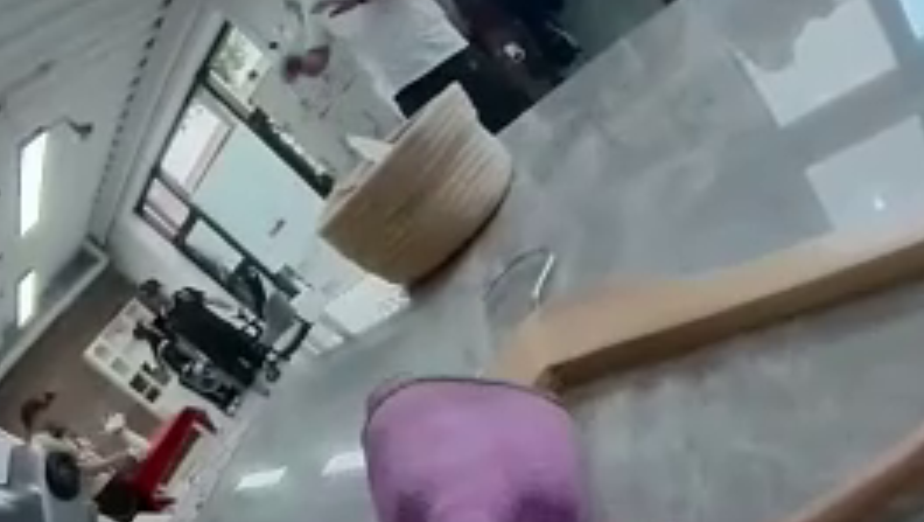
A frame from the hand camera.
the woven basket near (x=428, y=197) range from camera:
0.399 m
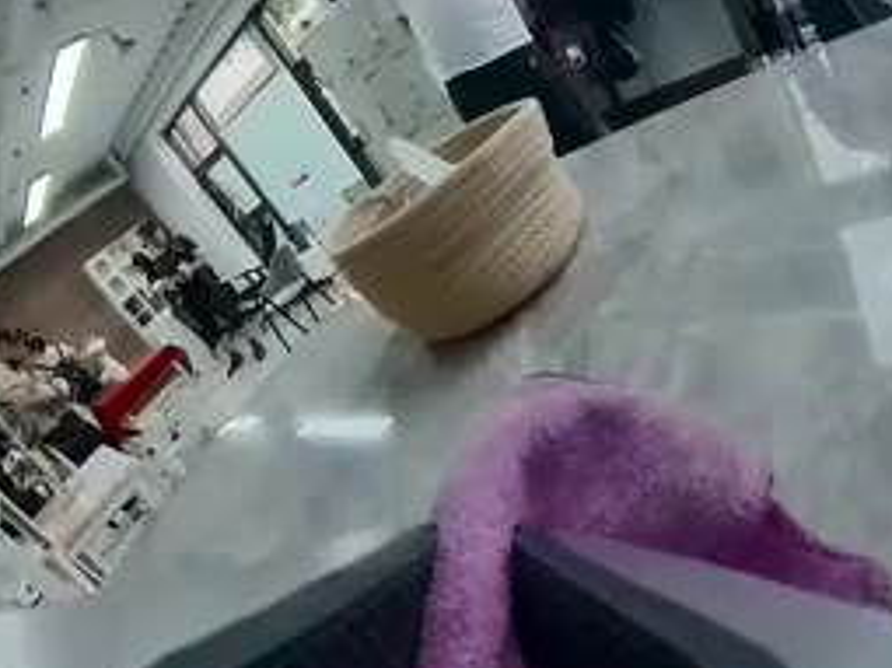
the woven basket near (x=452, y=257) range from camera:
0.307 m
